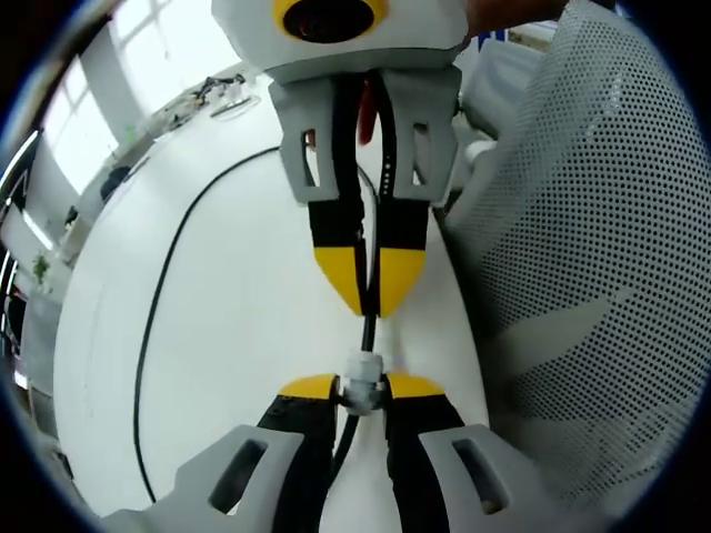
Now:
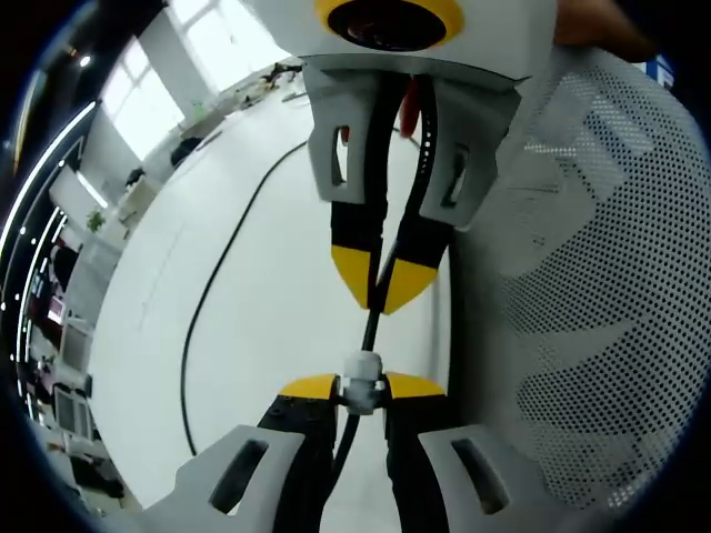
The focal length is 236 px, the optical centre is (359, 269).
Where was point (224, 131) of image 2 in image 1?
[153, 156]
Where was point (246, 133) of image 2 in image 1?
[175, 156]
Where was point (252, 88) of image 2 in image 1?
[181, 106]
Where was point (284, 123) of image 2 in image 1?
[214, 141]
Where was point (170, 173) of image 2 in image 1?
[101, 207]
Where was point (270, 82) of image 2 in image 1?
[200, 98]
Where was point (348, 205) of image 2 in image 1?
moved
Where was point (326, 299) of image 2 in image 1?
hidden
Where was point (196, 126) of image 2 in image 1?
[129, 153]
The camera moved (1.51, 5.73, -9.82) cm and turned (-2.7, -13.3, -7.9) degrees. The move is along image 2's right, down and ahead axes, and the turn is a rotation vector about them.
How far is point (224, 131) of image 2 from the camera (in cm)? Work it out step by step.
In image 1: (153, 156)
Lens distortion: too large to triangulate
Estimated depth ≈ 87.5 cm
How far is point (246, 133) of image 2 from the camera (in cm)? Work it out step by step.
In image 1: (175, 156)
Lens distortion: too large to triangulate
Estimated depth ≈ 68.2 cm
